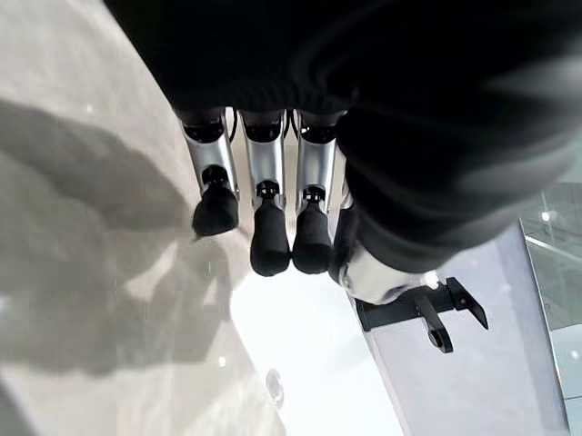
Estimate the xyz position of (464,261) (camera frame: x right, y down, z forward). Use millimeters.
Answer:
(300, 50, 510)

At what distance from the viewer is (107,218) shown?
145 mm

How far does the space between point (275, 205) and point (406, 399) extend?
61.8 centimetres

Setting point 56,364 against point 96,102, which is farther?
point 96,102

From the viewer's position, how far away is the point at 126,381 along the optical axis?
0.13 m

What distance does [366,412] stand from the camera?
46.5cm

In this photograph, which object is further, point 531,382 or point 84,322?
point 531,382

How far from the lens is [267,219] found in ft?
0.44

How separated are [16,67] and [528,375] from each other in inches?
30.59

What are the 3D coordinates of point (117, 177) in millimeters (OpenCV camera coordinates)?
(-96, -30, 153)

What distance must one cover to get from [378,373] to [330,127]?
46.0 cm

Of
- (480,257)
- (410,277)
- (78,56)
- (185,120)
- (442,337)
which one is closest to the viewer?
(410,277)

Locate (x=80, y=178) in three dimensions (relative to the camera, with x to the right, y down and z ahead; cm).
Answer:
(-10.6, -2.7, 13.9)

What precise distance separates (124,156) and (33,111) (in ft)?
0.13

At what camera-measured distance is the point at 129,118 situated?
163 millimetres

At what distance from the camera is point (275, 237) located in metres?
0.13

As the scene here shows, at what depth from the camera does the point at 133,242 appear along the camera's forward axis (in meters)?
0.15

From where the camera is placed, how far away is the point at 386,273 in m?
0.09

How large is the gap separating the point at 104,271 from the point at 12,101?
0.08 meters

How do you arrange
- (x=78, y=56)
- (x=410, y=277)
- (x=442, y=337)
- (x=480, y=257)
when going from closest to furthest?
1. (x=410, y=277)
2. (x=78, y=56)
3. (x=442, y=337)
4. (x=480, y=257)

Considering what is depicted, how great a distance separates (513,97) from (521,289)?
0.60 m

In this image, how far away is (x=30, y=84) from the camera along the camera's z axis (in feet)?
0.41

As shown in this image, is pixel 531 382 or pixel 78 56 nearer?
pixel 78 56
